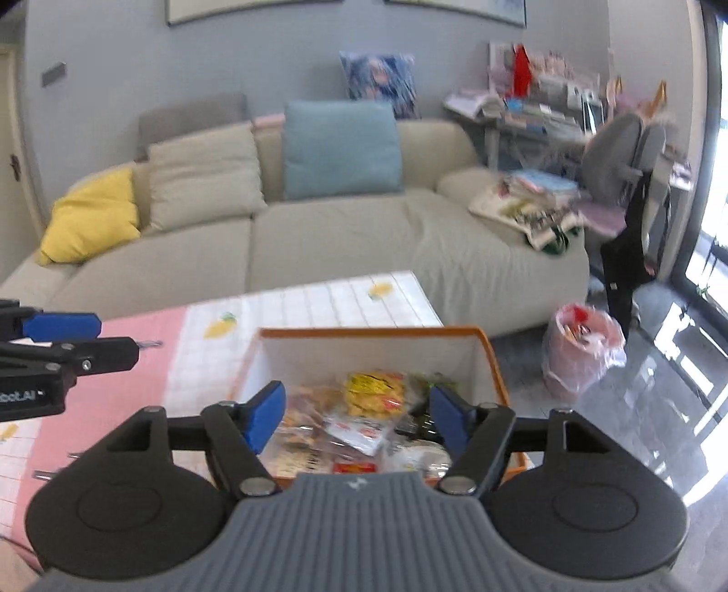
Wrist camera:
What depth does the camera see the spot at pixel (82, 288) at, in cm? 78.5cm
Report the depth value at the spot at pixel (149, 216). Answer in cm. 109.5cm
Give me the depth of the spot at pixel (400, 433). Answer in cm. 38.2cm
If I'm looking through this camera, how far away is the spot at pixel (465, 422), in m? 0.091m
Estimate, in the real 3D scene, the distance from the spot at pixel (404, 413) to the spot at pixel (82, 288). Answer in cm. 99.7cm
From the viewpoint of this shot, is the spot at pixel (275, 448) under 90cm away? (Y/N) Y
